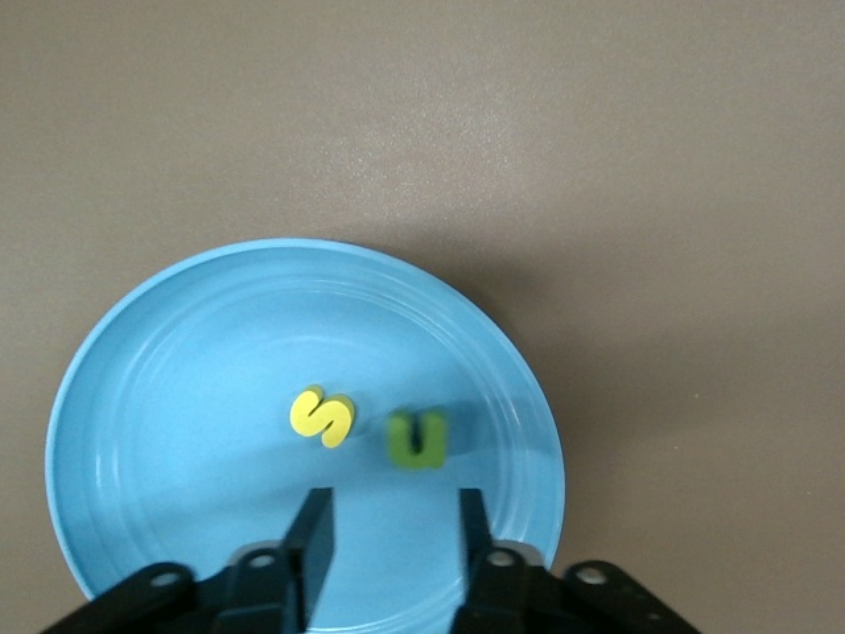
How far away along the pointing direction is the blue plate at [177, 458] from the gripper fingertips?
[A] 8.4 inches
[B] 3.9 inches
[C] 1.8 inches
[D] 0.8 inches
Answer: C
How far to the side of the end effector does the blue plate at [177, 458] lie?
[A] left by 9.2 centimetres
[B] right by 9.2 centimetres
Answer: A
